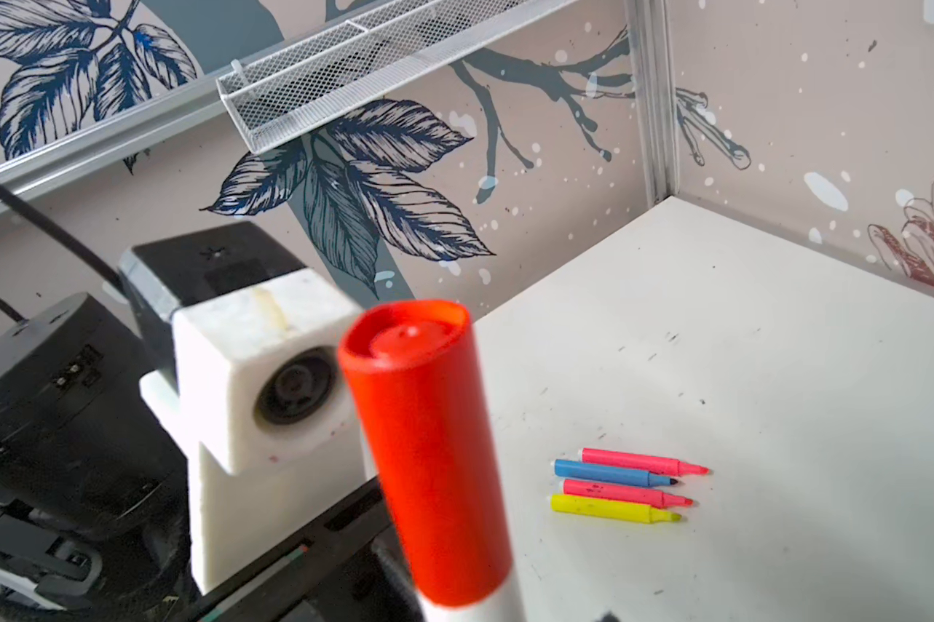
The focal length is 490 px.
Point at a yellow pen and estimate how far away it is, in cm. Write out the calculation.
Pixel: (568, 504)
Edges: (550, 502), (683, 518)
Span in pixels = √((683 - 550)² + (518 - 502)²) = 134 px
Actual span ≈ 12.0 cm
Distance = focal length × actual span / span in pixels = 490 × 12.0 / 134 = 43.9 cm
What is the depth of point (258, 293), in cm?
9.9
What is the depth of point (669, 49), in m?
0.709
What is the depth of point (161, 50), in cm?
47.9
